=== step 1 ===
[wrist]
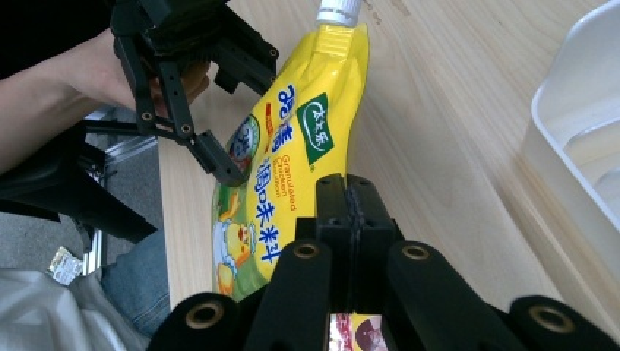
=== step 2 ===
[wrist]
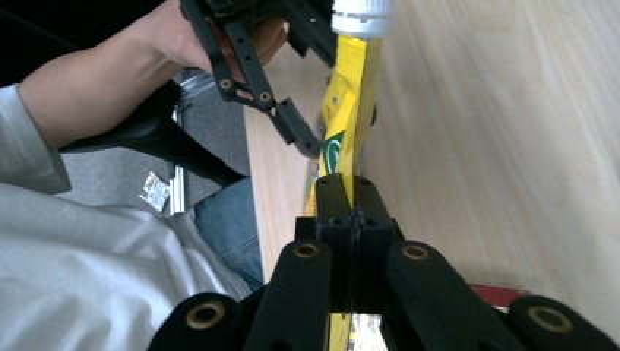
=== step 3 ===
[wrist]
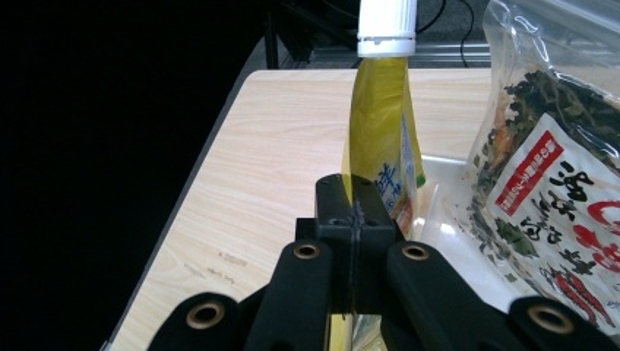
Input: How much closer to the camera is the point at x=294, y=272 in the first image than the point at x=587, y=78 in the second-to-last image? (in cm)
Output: 14.3 cm
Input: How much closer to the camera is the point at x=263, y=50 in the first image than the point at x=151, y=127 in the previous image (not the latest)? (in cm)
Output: 14.8 cm
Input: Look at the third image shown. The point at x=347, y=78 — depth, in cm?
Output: 47.0 cm
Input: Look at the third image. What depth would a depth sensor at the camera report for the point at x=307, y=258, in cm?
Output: 7.1 cm
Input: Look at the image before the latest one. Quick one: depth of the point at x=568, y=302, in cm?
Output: 18.9 cm
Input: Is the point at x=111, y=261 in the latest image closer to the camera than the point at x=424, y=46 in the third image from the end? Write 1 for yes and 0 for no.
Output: 0
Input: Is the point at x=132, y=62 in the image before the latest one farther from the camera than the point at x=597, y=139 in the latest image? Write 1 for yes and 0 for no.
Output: 1
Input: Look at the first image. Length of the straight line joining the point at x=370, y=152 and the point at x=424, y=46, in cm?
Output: 11.0 cm
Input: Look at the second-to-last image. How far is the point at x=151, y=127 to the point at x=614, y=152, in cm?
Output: 42.2 cm
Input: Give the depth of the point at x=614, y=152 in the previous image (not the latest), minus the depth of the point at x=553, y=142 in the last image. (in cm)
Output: 3.7 cm
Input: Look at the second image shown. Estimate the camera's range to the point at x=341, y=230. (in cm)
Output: 7.9 cm
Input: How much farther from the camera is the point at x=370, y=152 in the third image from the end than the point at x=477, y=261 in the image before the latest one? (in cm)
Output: 4.1 cm
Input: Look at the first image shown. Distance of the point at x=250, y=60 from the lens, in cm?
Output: 22.8 cm
